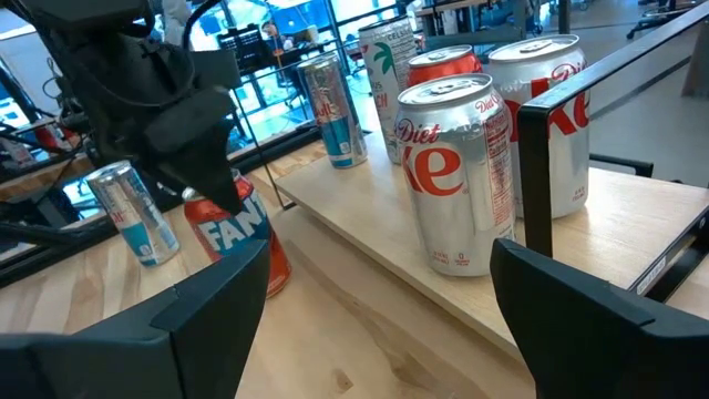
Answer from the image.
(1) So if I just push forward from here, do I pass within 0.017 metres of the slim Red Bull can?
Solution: nope
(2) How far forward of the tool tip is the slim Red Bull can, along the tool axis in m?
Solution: roughly 0.355 metres
